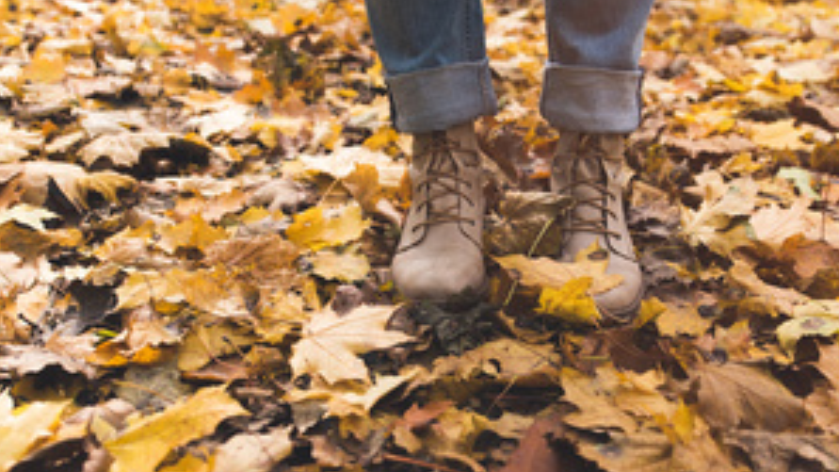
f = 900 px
depth of the boot lace at <594, 193>
Answer:
Maybe 1.135 meters.
the depth at pixel <100, 380>?
Answer:
0.940 meters, roughly.
Which is closer to the camera if you compare pixel <721, 394> and pixel <490, 309>?
Answer:
It's pixel <721, 394>.
What's the range from the camera to pixel <114, 377>?
Answer:
Approximately 0.945 meters.
Can you estimate how far the boot lace at <594, 193> is from pixel <721, 394>?
Answer:
0.343 meters or so.
